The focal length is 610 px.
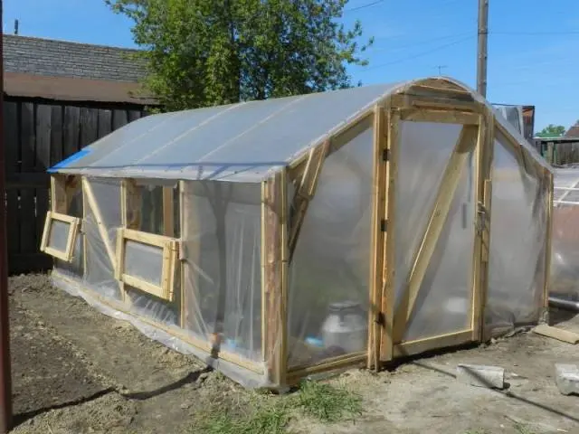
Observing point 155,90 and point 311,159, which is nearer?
point 311,159

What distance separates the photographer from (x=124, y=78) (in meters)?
18.2

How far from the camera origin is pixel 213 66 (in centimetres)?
1309

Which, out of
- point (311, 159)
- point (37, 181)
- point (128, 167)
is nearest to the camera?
point (311, 159)

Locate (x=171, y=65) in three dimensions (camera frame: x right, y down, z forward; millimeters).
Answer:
(-2621, -3365, 13609)

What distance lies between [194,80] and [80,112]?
14.8 ft

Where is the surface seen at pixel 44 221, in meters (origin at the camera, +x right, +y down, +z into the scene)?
(-3.79, 0.06, 9.49)

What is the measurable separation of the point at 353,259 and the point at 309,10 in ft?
33.2

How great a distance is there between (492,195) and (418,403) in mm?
2489

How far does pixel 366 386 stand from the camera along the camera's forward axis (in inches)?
198

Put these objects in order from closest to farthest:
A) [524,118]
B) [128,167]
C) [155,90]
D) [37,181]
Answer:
[128,167]
[37,181]
[524,118]
[155,90]

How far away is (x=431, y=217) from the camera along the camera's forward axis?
582cm

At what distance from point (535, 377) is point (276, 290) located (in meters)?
2.49

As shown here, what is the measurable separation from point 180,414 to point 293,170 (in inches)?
79.8

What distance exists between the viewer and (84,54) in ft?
61.7

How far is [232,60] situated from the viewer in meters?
13.4

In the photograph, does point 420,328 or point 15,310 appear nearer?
point 420,328

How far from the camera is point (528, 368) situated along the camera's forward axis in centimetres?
562

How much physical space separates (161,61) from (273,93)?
2755mm

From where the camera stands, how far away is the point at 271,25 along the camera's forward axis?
13320mm

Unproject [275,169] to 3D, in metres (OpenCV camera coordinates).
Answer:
(-0.11, -0.37, 4.71)

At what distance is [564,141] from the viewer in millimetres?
16859

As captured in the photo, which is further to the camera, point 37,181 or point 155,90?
point 155,90
